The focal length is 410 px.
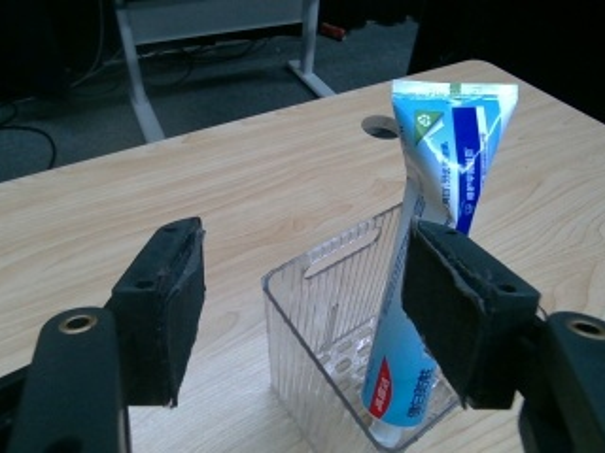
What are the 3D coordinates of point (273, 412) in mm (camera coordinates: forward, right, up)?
(261, -19, -119)

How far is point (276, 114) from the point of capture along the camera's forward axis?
49.2cm

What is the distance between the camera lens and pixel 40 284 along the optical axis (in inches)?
12.02

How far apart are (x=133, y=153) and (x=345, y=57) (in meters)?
1.816

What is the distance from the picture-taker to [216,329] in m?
0.295

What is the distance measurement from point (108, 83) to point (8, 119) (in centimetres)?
41.9

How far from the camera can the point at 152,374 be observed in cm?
7.1

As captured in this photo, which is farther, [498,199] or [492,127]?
[498,199]

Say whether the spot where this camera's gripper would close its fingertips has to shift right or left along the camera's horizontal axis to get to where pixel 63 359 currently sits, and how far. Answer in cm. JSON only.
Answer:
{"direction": "left", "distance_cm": 3.3}

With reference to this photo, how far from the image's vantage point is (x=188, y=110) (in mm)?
1591

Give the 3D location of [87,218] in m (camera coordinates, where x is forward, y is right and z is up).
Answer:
(0.355, -0.195, 0.008)

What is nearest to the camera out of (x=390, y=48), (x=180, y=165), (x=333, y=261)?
(x=333, y=261)

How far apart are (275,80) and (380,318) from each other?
1.729 metres

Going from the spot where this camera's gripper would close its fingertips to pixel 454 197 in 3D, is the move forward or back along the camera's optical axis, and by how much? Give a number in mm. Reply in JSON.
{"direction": "forward", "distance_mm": 75}

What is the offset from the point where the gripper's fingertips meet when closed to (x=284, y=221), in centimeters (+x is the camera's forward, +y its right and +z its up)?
(26.0, -1.6, 1.2)

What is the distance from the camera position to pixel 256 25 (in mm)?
1612

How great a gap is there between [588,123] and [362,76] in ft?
4.931

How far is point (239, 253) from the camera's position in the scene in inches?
13.57

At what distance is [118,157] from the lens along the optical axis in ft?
1.359

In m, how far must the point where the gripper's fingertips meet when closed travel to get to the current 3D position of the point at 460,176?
0.107

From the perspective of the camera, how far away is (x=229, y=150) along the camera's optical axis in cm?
43.8

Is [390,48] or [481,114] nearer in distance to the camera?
[481,114]

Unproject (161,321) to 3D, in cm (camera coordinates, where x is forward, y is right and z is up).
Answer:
(6.8, -2.4, -1.6)

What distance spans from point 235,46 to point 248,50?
7.8 cm

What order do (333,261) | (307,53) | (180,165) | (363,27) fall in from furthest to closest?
(363,27) → (307,53) → (180,165) → (333,261)

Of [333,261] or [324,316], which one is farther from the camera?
[324,316]

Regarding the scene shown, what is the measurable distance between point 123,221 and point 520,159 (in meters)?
0.417
